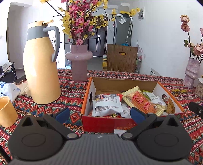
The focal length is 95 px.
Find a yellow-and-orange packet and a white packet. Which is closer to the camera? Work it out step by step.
Yellow-and-orange packet: at (141, 100), depth ≈ 31.1 cm
White packet: at (106, 105), depth ≈ 22.9 cm
Compare the depths: 22.9 < 31.1
Closer: white packet
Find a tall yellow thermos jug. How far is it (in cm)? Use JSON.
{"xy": [40, 67], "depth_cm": 26.5}
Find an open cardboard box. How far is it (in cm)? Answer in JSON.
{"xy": [127, 82], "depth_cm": 40.8}
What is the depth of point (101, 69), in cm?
307.8
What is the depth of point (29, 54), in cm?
23.7
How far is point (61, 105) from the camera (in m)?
0.32
